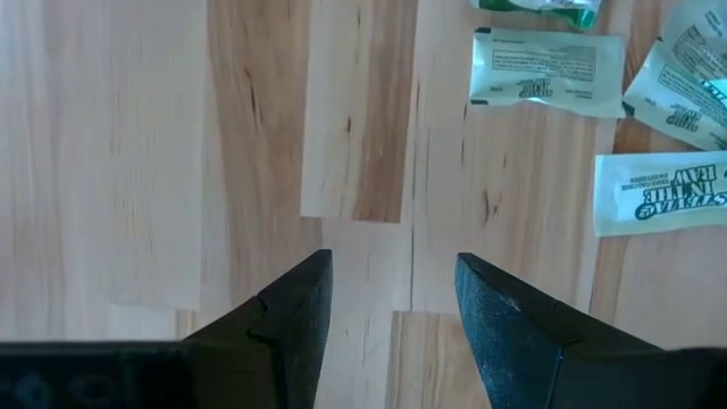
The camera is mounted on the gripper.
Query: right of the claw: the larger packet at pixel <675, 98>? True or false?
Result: True
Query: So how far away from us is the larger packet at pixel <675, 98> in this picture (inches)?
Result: 6.0
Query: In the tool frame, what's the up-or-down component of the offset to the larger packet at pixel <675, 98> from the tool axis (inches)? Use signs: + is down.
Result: -1.8
